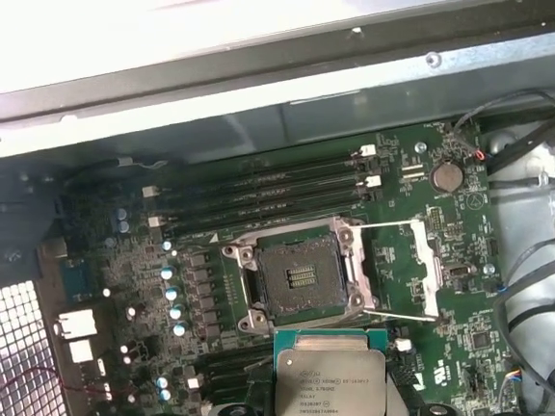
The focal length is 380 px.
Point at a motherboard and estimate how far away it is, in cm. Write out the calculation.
Position in the image: (343, 264)
Opposite edges: (75, 305), (498, 270)
Size in pixels = √((498 − 75)² + (305 − 270)²) = 424 px
Physical size ≈ 30.0 cm
Distance from the camera = focal length × physical size ÷ size in pixels = 380 × 30.0 ÷ 424 = 26.9 cm
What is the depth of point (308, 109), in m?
0.181
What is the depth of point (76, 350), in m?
0.249
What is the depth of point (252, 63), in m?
0.117
